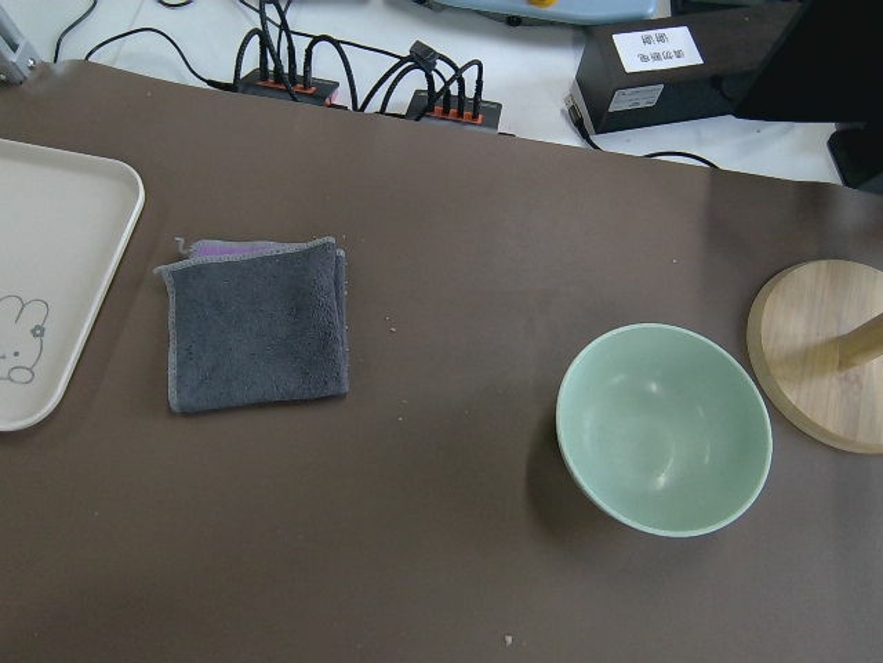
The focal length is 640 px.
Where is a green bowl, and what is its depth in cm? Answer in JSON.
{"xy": [660, 417], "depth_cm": 44.2}
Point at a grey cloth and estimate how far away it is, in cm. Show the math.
Pixel: (255, 314)
Edge pixels: (170, 332), (344, 313)
Size in the image = sqrt((344 - 170)^2 + (332 - 313)^2) = 175 px
Real size ≈ 12.4 cm
Distance = focal length * real size / size in the image = 640 * 12.4 / 175 = 45.3 cm
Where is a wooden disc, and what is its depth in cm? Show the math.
Pixel: (814, 303)
Edge pixels: (814, 261), (814, 437)
Size in the image = 437 - 261 = 176 px
Real size ≈ 13.7 cm
Distance = focal length * real size / size in the image = 640 * 13.7 / 176 = 49.8 cm
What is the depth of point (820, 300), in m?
0.482
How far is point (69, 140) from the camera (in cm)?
52.4
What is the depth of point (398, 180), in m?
0.522
